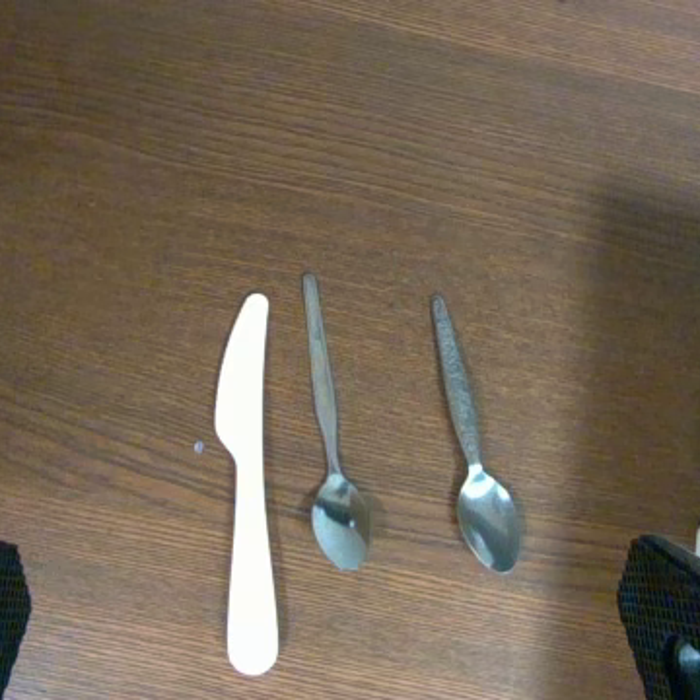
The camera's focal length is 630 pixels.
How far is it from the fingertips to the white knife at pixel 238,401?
8.4 inches
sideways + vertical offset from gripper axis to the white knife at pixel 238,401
left: 1.7 inches and down: 3.3 inches
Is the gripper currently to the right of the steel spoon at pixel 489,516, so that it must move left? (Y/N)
N
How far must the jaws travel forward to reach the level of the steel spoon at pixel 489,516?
6.4 inches
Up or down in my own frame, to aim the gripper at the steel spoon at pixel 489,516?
down
